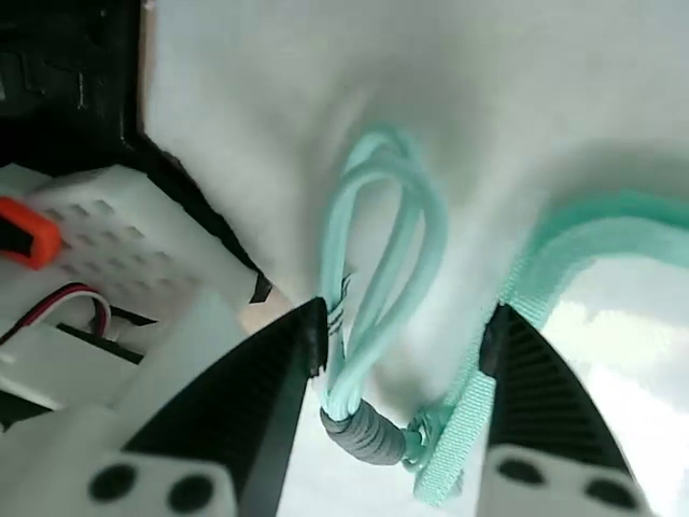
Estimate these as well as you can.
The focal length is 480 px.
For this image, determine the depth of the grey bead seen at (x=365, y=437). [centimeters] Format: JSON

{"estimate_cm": 17}

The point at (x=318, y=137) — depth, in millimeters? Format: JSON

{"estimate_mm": 138}

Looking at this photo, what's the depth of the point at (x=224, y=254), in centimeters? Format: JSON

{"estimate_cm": 16}

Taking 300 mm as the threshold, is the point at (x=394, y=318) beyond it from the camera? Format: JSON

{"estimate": false}

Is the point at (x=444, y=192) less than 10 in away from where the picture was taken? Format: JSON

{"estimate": true}

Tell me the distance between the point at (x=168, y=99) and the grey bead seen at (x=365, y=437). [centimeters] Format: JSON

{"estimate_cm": 12}

